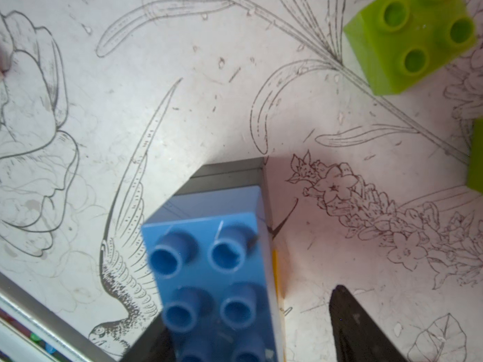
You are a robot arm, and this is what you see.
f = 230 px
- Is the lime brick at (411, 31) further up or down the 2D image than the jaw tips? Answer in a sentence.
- The lime brick at (411, 31) is further up in the 2D image.
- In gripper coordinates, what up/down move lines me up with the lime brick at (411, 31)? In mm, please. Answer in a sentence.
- The gripper's vertical error to the lime brick at (411, 31), expressed in its own frame, is 91 mm up.
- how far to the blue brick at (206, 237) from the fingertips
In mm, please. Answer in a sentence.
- The blue brick at (206, 237) lies roughly 50 mm from the fingertips.
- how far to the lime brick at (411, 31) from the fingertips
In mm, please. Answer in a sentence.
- The lime brick at (411, 31) lies roughly 108 mm from the fingertips.
